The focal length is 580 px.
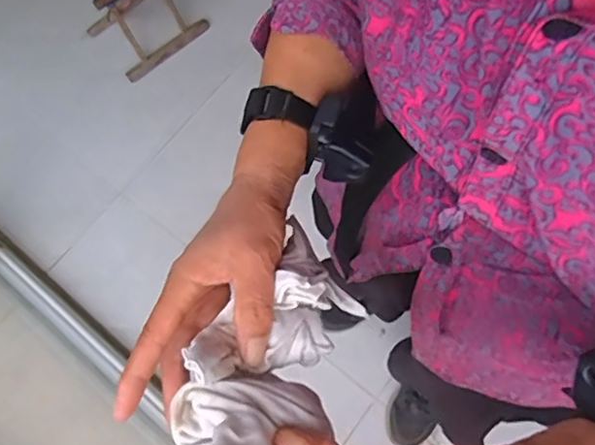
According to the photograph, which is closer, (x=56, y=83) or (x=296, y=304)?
(x=296, y=304)

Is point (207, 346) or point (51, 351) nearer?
point (207, 346)

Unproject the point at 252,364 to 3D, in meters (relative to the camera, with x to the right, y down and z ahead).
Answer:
(-0.026, 0.080, 0.334)

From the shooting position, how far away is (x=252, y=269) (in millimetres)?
333

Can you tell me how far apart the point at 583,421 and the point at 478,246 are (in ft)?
0.398

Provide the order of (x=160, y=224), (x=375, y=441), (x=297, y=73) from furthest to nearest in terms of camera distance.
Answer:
(x=160, y=224)
(x=375, y=441)
(x=297, y=73)

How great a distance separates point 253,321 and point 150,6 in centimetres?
156.2

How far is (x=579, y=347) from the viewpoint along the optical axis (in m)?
0.423

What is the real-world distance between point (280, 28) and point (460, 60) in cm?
14.8

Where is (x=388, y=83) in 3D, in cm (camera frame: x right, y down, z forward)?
(5.5, -8.5, 36.0)

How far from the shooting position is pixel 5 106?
65.16 inches

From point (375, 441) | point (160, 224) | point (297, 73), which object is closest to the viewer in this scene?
point (297, 73)

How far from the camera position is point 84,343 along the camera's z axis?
1477 mm

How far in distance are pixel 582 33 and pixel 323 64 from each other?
192mm

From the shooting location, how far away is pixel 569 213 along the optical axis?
0.322 m

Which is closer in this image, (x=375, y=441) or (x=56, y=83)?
(x=375, y=441)

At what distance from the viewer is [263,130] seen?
0.395 m

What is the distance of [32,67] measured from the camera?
1.602 metres

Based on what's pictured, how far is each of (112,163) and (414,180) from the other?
1387 millimetres

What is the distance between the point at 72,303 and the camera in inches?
57.73

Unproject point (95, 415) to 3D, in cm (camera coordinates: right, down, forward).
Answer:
(-51.0, 48.6, 145.7)

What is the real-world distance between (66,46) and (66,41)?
14 mm

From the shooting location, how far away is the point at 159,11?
1.673 meters
